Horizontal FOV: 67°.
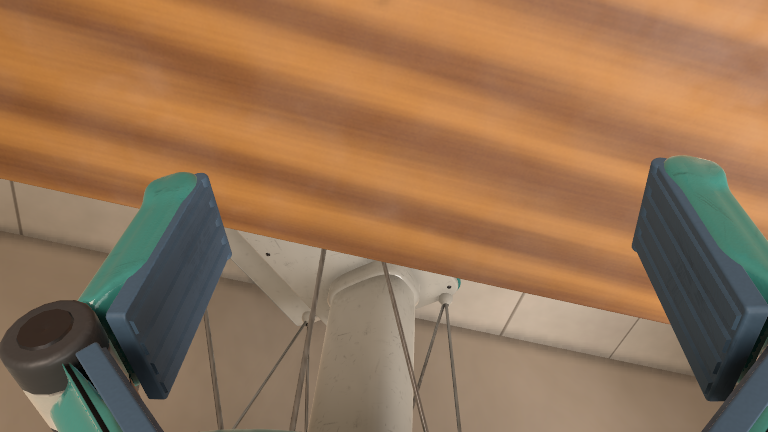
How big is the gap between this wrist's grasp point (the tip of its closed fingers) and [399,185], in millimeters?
240

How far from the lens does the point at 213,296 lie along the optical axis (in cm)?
139.0

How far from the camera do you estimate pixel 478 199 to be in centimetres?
37.8

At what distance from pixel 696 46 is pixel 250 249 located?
0.980 meters

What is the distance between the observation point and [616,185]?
0.365 m

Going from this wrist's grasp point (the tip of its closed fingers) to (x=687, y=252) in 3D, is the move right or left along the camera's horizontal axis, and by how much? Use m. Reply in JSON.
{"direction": "right", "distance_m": 0.046}

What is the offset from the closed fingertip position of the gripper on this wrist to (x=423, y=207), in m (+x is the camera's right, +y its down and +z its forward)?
(0.017, -0.003, 0.248)

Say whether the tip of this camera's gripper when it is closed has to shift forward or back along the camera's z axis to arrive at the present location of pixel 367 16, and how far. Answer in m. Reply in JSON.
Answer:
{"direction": "forward", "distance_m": 0.174}

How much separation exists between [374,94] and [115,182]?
0.185m

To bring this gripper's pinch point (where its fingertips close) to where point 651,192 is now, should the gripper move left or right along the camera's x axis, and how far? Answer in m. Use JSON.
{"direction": "right", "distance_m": 0.048}

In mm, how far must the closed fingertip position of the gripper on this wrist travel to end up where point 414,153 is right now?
227

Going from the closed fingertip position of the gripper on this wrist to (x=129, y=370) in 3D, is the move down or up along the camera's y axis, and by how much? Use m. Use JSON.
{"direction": "down", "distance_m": 0.032}

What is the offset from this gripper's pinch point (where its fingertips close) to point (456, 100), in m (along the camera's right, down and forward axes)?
(0.032, -0.064, 0.201)

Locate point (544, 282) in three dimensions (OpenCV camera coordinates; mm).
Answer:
(115, 47, 418)

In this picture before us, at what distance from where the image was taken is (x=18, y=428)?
3.450 feet

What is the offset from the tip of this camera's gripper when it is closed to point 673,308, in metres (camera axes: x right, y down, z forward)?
(0.048, 0.020, -0.021)

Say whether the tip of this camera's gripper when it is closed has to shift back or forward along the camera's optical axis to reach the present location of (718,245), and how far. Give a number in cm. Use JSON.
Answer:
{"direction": "back", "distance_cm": 3.5}

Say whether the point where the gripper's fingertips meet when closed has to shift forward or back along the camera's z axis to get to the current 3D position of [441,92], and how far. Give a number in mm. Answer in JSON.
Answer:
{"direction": "forward", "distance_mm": 198}

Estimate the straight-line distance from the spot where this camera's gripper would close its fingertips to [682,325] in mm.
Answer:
58

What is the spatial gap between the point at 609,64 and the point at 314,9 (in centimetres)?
16.2
